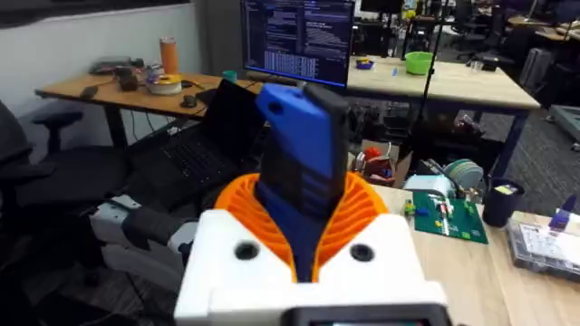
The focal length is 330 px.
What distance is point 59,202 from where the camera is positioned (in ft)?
4.641

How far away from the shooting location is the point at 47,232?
1751mm

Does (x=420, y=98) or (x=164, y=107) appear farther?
(x=420, y=98)

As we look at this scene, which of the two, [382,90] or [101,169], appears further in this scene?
[382,90]

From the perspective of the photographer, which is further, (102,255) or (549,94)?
(549,94)

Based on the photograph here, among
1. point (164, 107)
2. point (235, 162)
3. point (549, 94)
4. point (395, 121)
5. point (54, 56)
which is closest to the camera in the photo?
point (235, 162)

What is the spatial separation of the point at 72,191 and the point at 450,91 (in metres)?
2.060

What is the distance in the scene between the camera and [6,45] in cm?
162.4

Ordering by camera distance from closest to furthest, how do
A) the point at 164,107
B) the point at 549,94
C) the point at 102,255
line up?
1. the point at 102,255
2. the point at 164,107
3. the point at 549,94

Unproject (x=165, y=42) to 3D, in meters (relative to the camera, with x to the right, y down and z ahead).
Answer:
(-0.716, -0.648, 1.846)

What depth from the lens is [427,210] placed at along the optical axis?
32.51 inches

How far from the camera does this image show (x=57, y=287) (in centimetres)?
157.4

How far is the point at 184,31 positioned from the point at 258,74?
1.258 metres

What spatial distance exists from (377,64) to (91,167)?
1982 millimetres

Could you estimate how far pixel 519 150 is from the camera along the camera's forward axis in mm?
2784

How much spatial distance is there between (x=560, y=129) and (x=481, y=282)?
3424mm

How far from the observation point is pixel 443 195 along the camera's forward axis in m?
0.885

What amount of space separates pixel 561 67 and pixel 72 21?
4429mm

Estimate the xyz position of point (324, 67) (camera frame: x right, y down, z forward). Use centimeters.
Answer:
(13.3, -39.1, 142.4)

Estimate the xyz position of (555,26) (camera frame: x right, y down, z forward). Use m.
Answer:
(3.328, -1.680, 4.218)

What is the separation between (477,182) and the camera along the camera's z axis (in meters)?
1.070

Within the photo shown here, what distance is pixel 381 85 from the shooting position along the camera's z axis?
200.4 centimetres

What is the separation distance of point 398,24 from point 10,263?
14.441 feet
